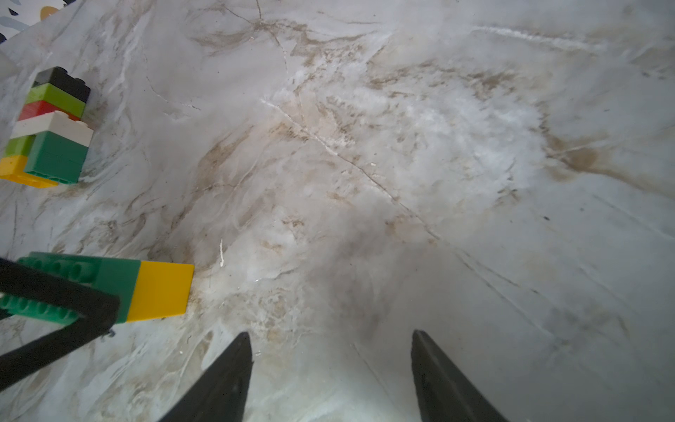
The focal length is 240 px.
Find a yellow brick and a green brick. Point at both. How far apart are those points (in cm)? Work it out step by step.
Yellow brick: at (165, 280), depth ≈ 15.0 cm
Green brick: at (57, 94), depth ≈ 25.2 cm
Difference across the image ≈ 24.4 cm
Depth difference = 25.2 - 15.0 = 10.2 cm
Distance = √(difference across the image² + depth difference²) = √(24.4² + 10.2²) = 26.4 cm
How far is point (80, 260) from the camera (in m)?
0.122
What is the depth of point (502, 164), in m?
0.129
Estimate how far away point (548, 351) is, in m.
0.105
